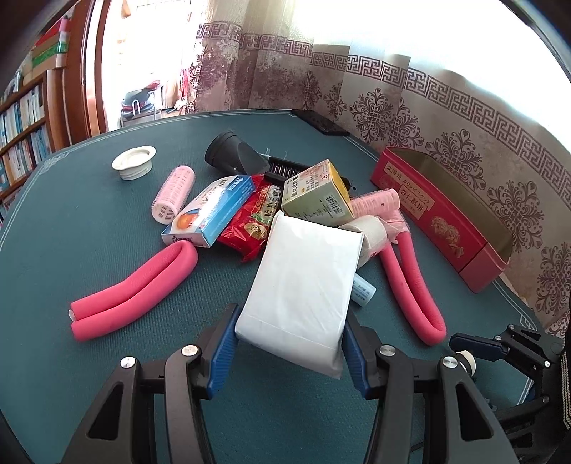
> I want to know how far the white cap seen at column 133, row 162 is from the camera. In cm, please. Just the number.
22.0
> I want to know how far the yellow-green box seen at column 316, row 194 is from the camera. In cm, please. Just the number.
17.4
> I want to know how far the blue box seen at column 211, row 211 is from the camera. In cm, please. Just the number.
16.8
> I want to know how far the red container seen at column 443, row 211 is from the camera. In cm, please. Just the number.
22.4
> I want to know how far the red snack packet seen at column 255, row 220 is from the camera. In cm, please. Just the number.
17.8
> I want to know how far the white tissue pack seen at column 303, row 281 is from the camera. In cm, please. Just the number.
10.7
